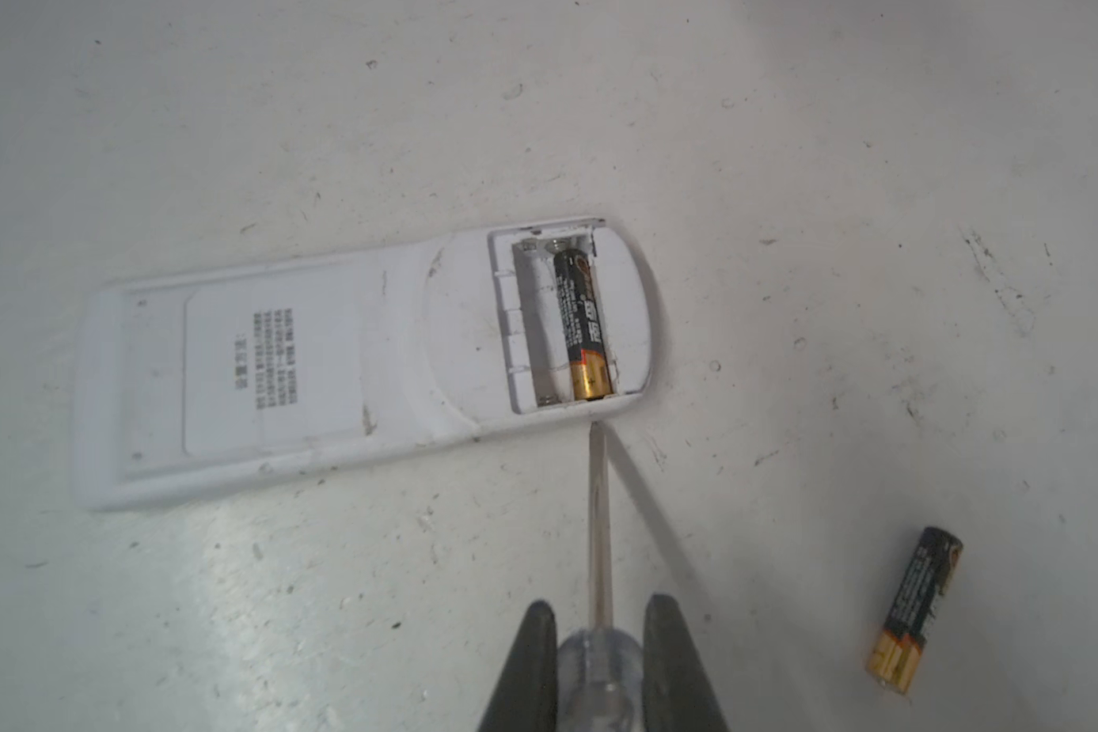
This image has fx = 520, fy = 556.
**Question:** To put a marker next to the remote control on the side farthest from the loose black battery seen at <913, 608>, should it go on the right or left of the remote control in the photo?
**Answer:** left

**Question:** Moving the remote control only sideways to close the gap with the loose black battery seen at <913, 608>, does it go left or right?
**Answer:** right

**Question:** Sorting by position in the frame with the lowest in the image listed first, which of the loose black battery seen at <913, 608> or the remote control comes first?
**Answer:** the loose black battery

